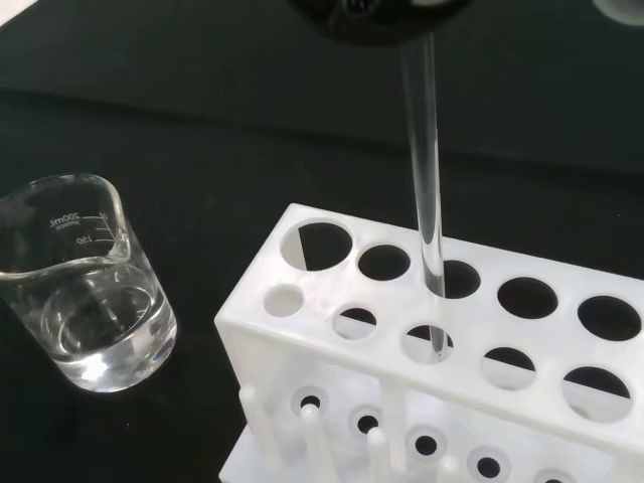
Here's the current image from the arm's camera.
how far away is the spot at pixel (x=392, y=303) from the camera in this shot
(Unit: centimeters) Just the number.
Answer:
23.7
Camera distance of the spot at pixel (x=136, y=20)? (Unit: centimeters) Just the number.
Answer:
63.4
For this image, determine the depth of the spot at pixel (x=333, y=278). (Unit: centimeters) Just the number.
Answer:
24.9
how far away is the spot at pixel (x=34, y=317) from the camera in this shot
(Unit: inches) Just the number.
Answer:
11.4
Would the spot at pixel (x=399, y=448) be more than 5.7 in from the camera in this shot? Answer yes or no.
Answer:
Yes.
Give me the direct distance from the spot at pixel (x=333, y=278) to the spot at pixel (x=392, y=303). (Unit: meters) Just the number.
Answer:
0.027
